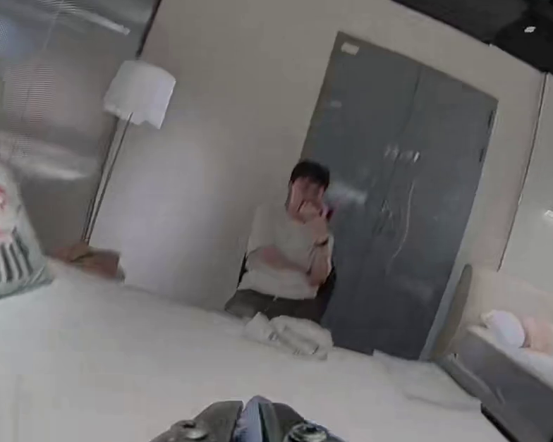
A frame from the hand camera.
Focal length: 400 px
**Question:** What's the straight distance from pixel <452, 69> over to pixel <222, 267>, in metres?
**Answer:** 2.42

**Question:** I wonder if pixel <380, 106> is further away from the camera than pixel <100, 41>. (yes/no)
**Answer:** yes

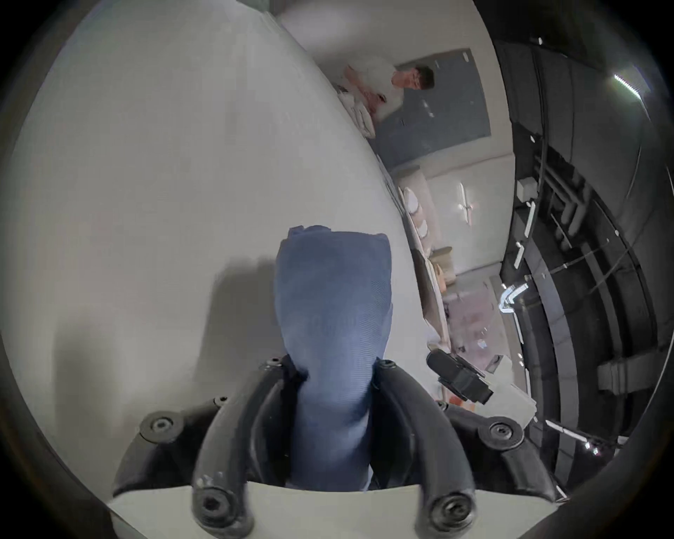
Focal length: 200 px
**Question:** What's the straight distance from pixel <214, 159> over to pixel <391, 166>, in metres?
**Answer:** 3.26

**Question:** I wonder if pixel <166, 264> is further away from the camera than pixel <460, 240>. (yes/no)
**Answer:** no

